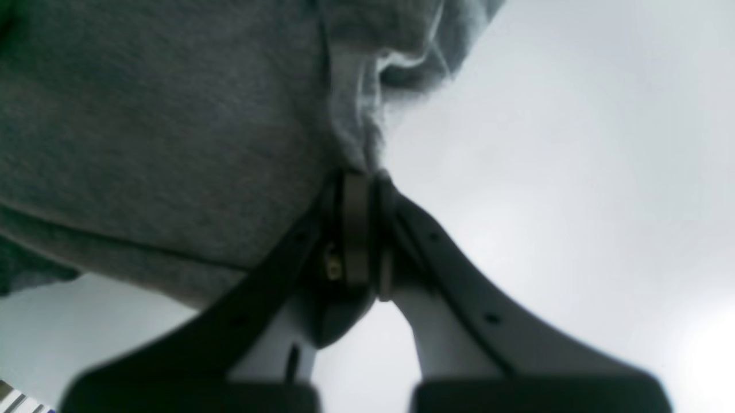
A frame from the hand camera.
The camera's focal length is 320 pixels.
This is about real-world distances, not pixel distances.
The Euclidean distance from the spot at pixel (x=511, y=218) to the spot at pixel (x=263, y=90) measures 0.152 m.
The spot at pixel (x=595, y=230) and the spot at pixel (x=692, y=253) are 0.088 m apart.
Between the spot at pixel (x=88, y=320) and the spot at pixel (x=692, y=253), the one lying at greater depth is the spot at pixel (x=692, y=253).
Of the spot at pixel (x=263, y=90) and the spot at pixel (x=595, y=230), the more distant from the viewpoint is the spot at pixel (x=595, y=230).
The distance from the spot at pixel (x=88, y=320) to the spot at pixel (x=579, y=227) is 0.278 m.
